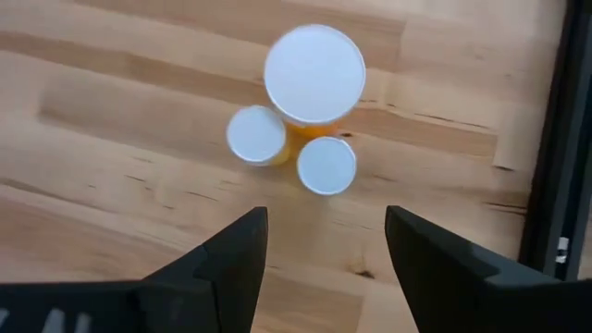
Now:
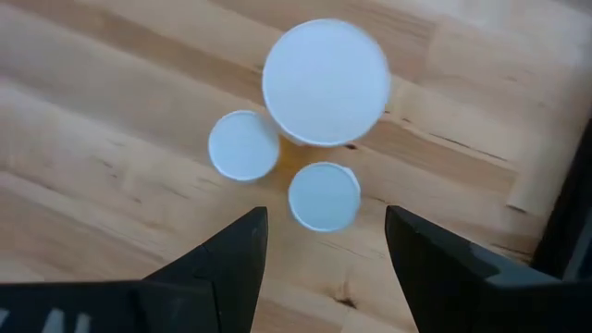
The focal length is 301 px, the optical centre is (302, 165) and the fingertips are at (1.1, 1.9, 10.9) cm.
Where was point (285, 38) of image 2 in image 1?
[277, 47]
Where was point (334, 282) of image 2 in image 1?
[350, 257]
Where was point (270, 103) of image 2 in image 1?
[273, 95]
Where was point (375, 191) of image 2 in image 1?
[375, 170]
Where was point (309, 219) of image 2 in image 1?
[317, 185]
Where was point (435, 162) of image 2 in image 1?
[424, 138]
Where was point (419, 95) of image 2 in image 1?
[399, 82]
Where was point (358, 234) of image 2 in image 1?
[367, 209]
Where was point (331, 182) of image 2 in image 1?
[331, 151]
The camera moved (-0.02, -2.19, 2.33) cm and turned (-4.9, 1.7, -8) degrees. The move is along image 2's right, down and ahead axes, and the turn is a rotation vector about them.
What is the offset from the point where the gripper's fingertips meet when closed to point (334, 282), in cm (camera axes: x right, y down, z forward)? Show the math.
Match in image 1: (350, 257)
Lens distortion: small
Without the rotation = (350, 257) rotated by (4.9, -1.7, 8) degrees = (329, 234)
Parallax in y = 234 - 282 = -48 px
Pixels from centre = 234 - 165 = 69 px
Depth = (focal length * move down - pixels from centre * move ahead) / parallax = (301 * (-2.19) - 69 * 2.33) / (-48) = (-659.19 - 160.77) / (-48) = -819.96 / (-48) = 17.1 cm
Right of the camera = (x - centre x) * depth / focal length = (334 - 302) * 17.1 / 301 = 1.8 cm
Down from the camera = (y - centre y) * depth / focal length = (282 - 165) * 17.1 / 301 = 6.6 cm
Offset = (right, down, depth) - fingertips = (1.8, 6.6, 17.1) - (1.1, 1.9, 10.9) = (0.7, 4.7, 6.2) cm
Between the fingers? no
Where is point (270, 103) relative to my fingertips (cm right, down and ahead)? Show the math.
Match in image 1: (273, 95)
Lens distortion: small
Without the rotation = (273, 95) rotated by (4.9, -1.7, 8) degrees = (275, 63)
Parallax in y = 63 - 103 = -40 px
Pixels from centre = 63 - 165 = -102 px
Depth = (focal length * move down - pixels from centre * move ahead) / parallax = (301 * (-2.19) - (-102) * 2.33) / (-40) = (-659.19 - (-237.66)) / (-40) = -421.53 / (-40) = 10.5 cm
Right of the camera = (x - centre x) * depth / focal length = (270 - 302) * 10.5 / 301 = -1.1 cm
Down from the camera = (y - centre y) * depth / focal length = (103 - 165) * 10.5 / 301 = -2.2 cm
Offset = (right, down, depth) - fingertips = (-1.1, -2.2, 10.5) - (1.1, 1.9, 10.9) = (-2.2, -4.1, -0.4) cm
Between the fingers? no
